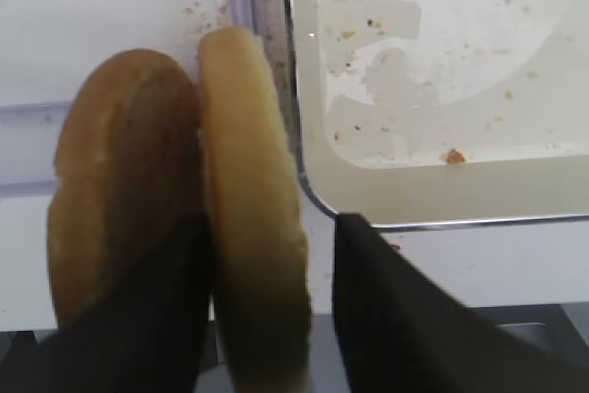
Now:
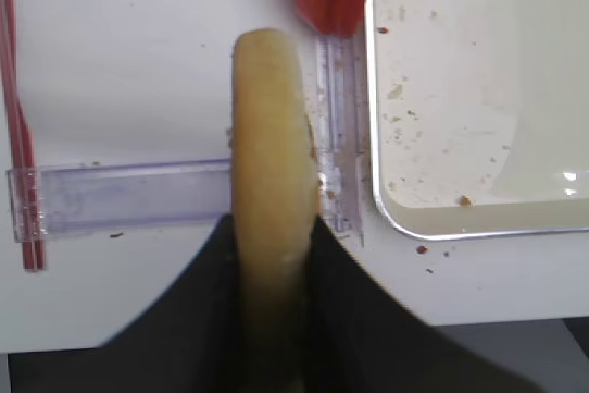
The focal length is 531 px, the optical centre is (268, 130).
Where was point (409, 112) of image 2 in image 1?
[369, 23]
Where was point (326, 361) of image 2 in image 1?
on the gripper
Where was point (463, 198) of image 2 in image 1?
[453, 153]
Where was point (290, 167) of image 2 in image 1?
moved
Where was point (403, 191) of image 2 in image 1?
[357, 144]
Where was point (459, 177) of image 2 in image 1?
[448, 123]
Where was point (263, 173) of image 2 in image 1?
moved
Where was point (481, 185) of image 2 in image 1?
[486, 133]
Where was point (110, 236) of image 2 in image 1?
out of view
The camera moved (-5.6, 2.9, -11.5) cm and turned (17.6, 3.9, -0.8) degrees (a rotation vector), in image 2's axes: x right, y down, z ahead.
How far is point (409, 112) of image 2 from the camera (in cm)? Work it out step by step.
Same point in image 1: (369, 23)
Lens distortion: small
Corrected for the turn = (369, 23) rotated by (-17.6, -3.9, 0.8) degrees = (331, 189)
Parallax in x = 331 - 409 = -78 px
Pixels from centre = 331 - 268 = 63 px
Depth = (focal length * move right - pixels from centre * move ahead) / parallax = (531 * (-5.6) - 63 * (-11.5)) / (-78) = (-2973.6 - (-724.5)) / (-78) = -2249.1 / (-78) = 28.8 cm
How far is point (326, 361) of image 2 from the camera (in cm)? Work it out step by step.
Same point in image 1: it moves with the camera, so can't triangulate
Depth by eye ~ 7.5 cm
